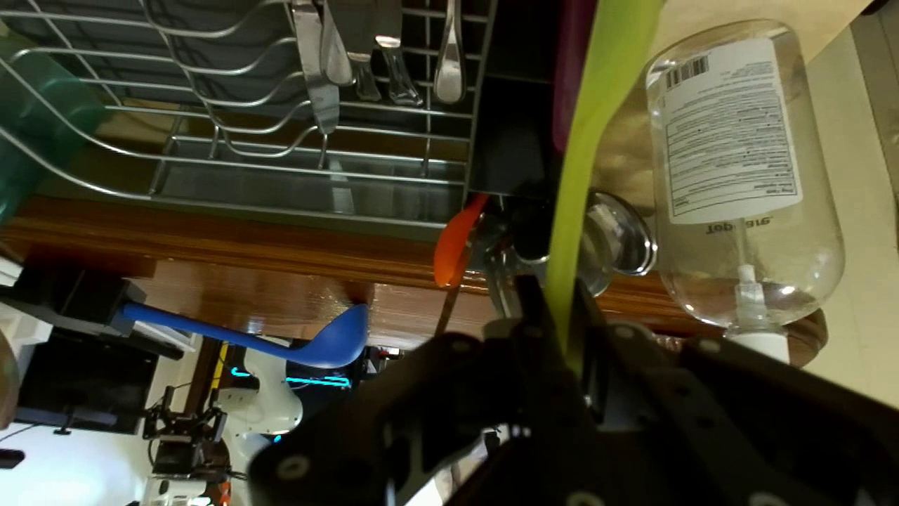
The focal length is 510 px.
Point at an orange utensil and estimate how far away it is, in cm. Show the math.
Location: (451, 248)
Edges: (441, 286), (467, 206)
Apparent span = sqrt((467 - 441)^2 + (286 - 206)^2) = 84 px
Physical span ≈ 4.9 cm
Depth = focal length * physical span / apparent span = 510 * 4.9 / 84 = 29.8 cm
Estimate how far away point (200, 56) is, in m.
0.351
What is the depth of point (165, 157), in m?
0.413
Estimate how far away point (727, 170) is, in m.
0.312
